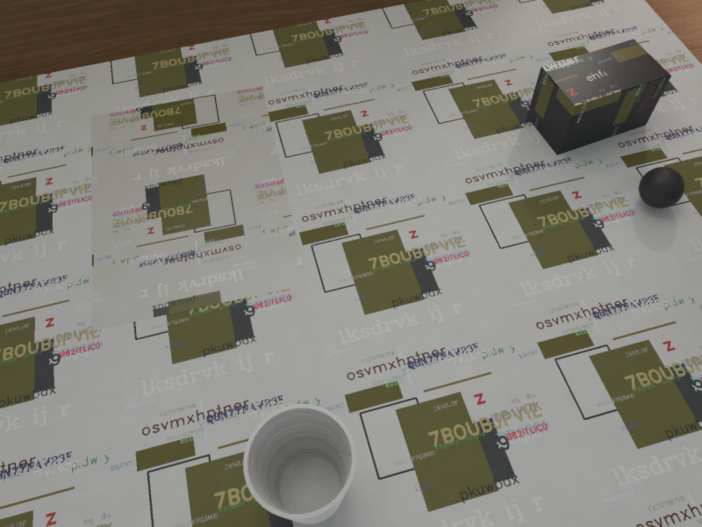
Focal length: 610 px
Query: For my depth test, please say which of the cup @ [300, 463] and the box @ [596, 96] is the farther object.
Result: The box lies farther out.
Query: What's the distance from my viewpoint to the ball @ [662, 187]? Roughly is fine.
Result: I'd estimate 61 centimetres.
Query: How far does the cup @ [300, 463] sit from the spot at [12, 111]? Roughly is fine.
Result: About 57 centimetres.
Query: Compute the depth of the spot at [176, 138] in camera coordinates. Roughly is fine.
Result: It's 72 centimetres away.
Query: Find the depth of the spot at [321, 501]. Roughly is fine.
Result: Somewhere near 49 centimetres.
Query: Guess how far the spot at [12, 111] is from the lens. Roughly is fine.
Result: 75 centimetres or so.
Query: Give the 3D distance separating the box @ [596, 96] and the ball @ [662, 187]. Roughly is fine.
Result: Best guess: 11 centimetres.
Query: Out of the spot at [268, 235] and the spot at [215, 498], which one is the farther away?
Result: The spot at [268, 235].
